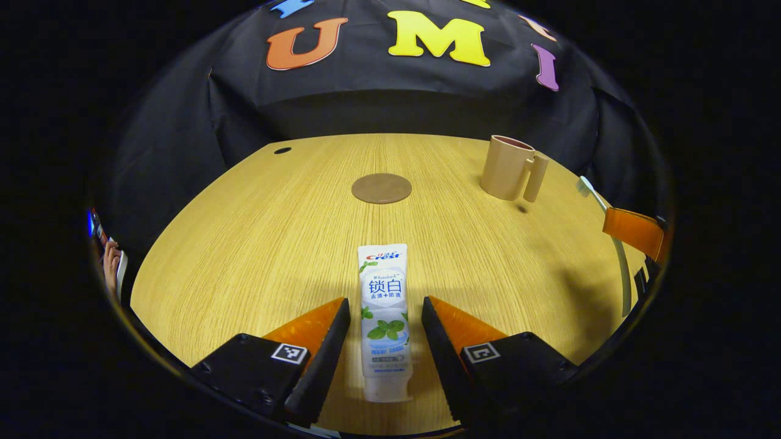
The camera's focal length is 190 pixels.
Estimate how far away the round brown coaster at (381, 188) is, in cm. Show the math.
Actual span ≈ 9.3 cm
Opposite edges: (351, 188), (412, 188)
Span in the image = 412 - 351 = 61 px
Distance = focal length · actual span / span in the image = 190 · 9.3 / 61 = 29.0 cm
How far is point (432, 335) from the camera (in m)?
0.106
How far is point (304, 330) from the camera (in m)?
0.092
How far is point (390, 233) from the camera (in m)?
0.214
